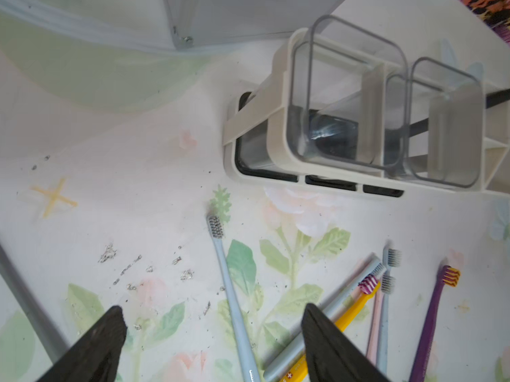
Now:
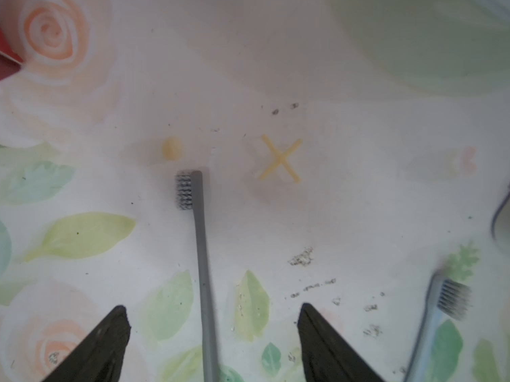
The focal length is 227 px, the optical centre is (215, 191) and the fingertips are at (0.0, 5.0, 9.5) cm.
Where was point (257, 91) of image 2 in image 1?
[12, 160]
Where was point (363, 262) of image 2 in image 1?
[154, 234]
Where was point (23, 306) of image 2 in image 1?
out of view
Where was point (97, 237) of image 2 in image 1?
out of view
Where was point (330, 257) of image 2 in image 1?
[128, 241]
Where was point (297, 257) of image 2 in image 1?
[104, 255]
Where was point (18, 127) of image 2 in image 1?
out of view
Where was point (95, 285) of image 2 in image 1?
out of view
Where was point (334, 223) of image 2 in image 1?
[119, 218]
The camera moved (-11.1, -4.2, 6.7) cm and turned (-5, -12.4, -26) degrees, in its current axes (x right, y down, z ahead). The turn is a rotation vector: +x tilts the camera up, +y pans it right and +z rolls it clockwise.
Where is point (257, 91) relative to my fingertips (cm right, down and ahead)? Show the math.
Match in image 1: (12, 160)
Lens distortion: small
Corrected for the turn = (12, 160) rotated by (5, 12.4, 26) degrees = (114, 79)
Shift in x = 114 - 257 = -143 px
Pixels from centre = 114 - 215 = -101 px
Depth = (focal length * move right - pixels from centre * move ahead) / shift = (227 * (-11.1) - (-101) * 6.7) / (-143) = (-2519.7 - (-676.7)) / (-143) = -1843 / (-143) = 12.9 cm
Right of the camera ~ 2.4 cm
Down from the camera ~ -5.3 cm
From the fingertips = (right, down, depth) - fingertips = (2.4, -5.3, 12.9) - (0.0, 5.0, 9.5) = (2.4, -10.3, 3.4) cm
Between the fingers? no
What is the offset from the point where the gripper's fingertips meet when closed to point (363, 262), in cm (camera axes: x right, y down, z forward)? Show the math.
Match in image 1: (154, 234)
Lens distortion: small
Corrected for the turn = (154, 234) rotated by (5, 12.4, 26) degrees = (196, 194)
Shift in x = 196 - 363 = -167 px
Pixels from centre = 196 - 215 = -19 px
Depth = (focal length * move right - pixels from centre * move ahead) / shift = (227 * (-11.1) - (-19) * 6.7) / (-167) = (-2519.7 - (-127.3)) / (-167) = -2392.4 / (-167) = 14.3 cm
Right of the camera ~ 9.3 cm
Down from the camera ~ 4.2 cm
From the fingertips = (right, down, depth) - fingertips = (9.3, 4.2, 14.3) - (0.0, 5.0, 9.5) = (9.3, -0.8, 4.8) cm
Between the fingers? no
